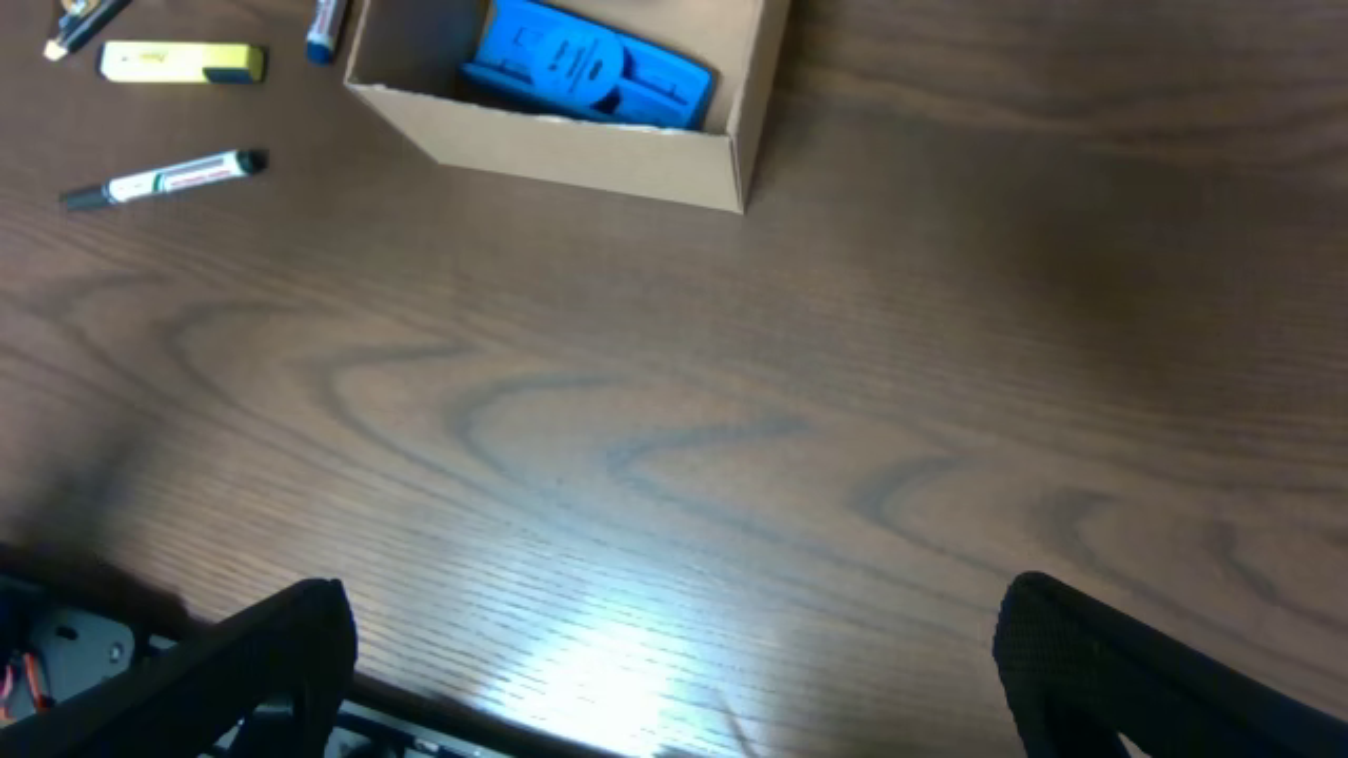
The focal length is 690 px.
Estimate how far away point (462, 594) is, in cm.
39.0
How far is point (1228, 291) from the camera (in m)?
0.349
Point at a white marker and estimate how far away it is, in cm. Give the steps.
Pixel: (236, 165)
Opposite edges: (64, 201), (264, 158)
Span in pixels = √((264 - 64)² + (201 - 158)²) = 205 px
Actual span ≈ 13.8 cm
Distance = focal length · actual span / span in pixels = 690 · 13.8 / 205 = 46.4 cm
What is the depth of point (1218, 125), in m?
0.358
